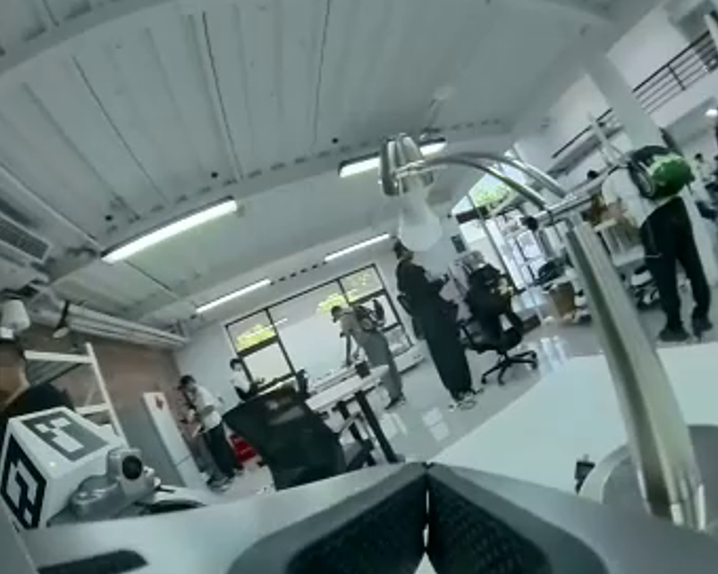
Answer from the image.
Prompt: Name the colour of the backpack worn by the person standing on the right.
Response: Green and black

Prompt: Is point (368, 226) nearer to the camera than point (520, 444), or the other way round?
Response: The closer one is point (520, 444).

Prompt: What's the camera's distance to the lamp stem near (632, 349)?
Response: It's 0.15 metres away.

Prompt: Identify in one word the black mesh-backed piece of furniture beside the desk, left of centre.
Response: Chair

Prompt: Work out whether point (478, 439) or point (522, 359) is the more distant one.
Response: Point (522, 359) sits farther back.

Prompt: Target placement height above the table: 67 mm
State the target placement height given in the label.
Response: The target placement height is 67 mm above the table.

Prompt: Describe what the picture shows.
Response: A tilted view from a gripper shows a bright indoor workspace with people standing around, desks, office chairs and a metal lamp in the foreground.

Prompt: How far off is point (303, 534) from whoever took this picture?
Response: I'd estimate 0.07 metres.

